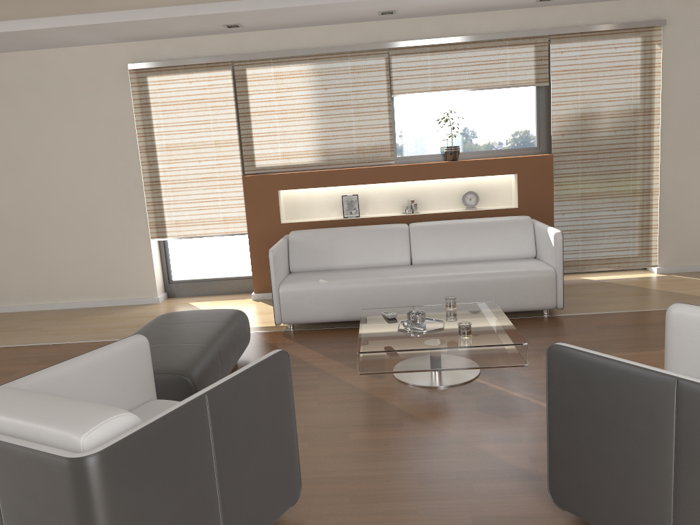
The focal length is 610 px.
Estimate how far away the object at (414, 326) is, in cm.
357.8
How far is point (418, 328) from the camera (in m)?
3.625
